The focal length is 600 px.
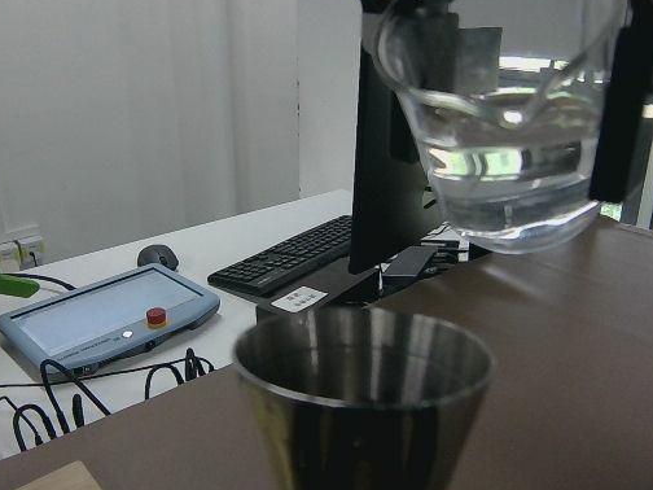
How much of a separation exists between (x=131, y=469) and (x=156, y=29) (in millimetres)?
2343

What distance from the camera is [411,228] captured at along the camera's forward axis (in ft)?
3.091

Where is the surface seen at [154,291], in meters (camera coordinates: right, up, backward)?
(-0.296, -0.079, -1.029)

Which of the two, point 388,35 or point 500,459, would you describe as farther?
point 500,459

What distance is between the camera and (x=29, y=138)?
2.271 metres

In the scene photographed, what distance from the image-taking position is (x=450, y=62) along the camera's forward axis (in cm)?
13.5

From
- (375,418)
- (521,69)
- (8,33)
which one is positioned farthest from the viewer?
(8,33)

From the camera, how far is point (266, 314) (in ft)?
2.897

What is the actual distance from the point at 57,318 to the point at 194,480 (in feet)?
1.760

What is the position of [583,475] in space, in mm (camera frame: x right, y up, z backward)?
(221, -198, -531)

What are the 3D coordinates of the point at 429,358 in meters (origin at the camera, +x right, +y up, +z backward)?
(0.021, -0.023, -0.126)

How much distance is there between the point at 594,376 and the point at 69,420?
60.7 centimetres

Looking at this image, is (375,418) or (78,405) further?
(78,405)

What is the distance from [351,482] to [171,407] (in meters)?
0.557

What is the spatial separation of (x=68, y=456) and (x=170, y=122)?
2300 mm

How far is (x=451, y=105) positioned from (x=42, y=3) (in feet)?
8.129

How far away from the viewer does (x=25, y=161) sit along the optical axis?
2.286 meters

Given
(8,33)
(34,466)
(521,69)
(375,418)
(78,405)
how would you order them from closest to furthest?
(375,418)
(521,69)
(34,466)
(78,405)
(8,33)

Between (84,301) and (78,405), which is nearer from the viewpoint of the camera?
(78,405)

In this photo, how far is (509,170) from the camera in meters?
0.140

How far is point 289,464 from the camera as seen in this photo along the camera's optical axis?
0.320ft

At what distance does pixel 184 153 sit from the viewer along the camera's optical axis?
2.727 metres

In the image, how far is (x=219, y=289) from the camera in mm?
1097
